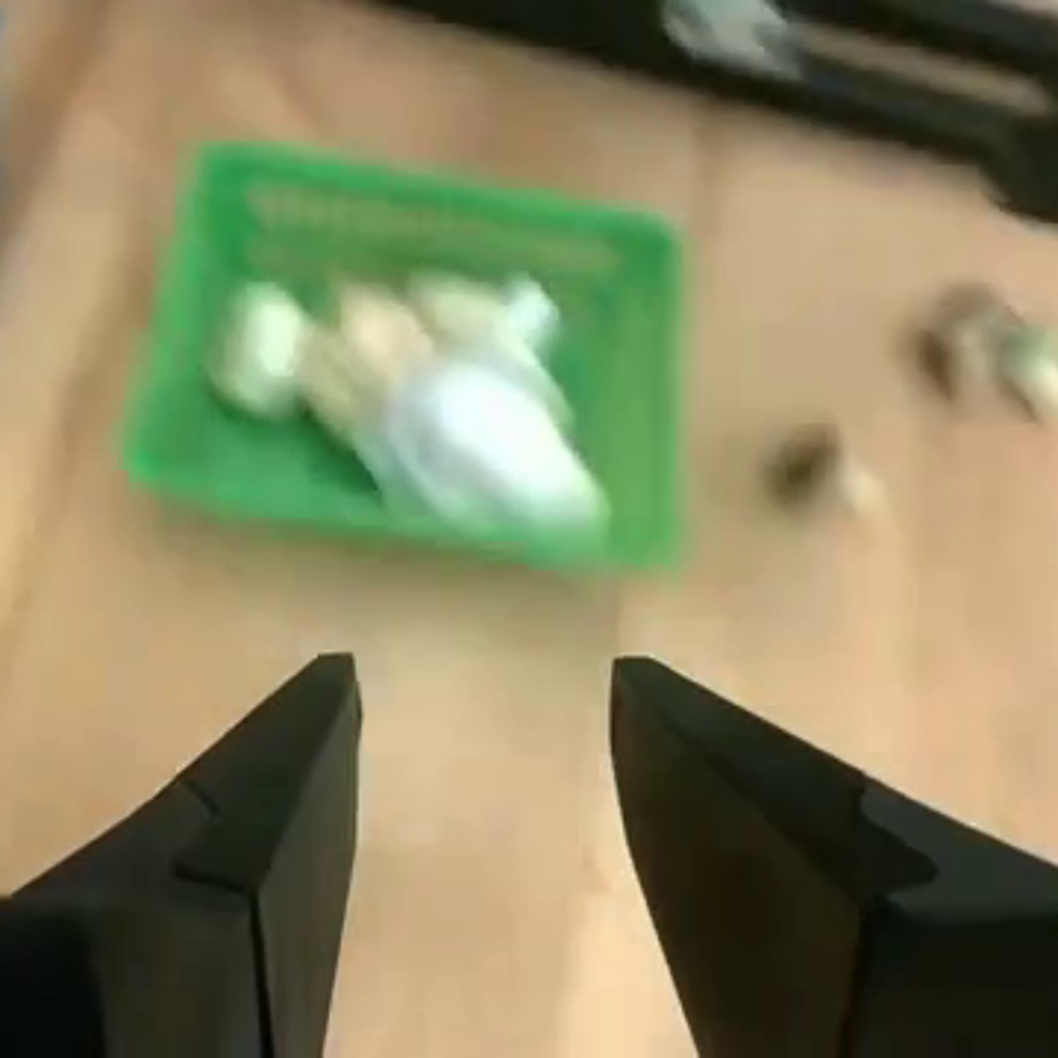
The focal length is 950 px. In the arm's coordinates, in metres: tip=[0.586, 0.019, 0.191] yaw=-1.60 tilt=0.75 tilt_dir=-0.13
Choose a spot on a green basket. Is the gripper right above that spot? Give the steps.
Green basket: at (404, 351)
Spot straight below the gripper: (370, 830)
Error right in the picture ≈ 0.003 m
Error up in the picture ≈ 0.125 m
Picture right, in the arm's axes = (cos(yaw), sin(yaw)) = (cos(-1.60), sin(-1.60)) = (-0.029, -1.000)
Picture up, in the arm's axes = (-sin(yaw), cos(yaw)) = (1.000, -0.029)
Move = error right * picture right + error up * picture up = 0.003 * (-0.029, -1.000) + 0.125 * (1.000, -0.029) = (0.125, -0.007) m
New position = tip + move = (0.586, 0.019) + (0.125, -0.007) = (0.711, 0.012) m
Distance to move = sqrt(0.125^2 + (-0.007)^2) = 0.125 m
Lined up (within 0.02 m)? 0.125 >= 0.02, so no
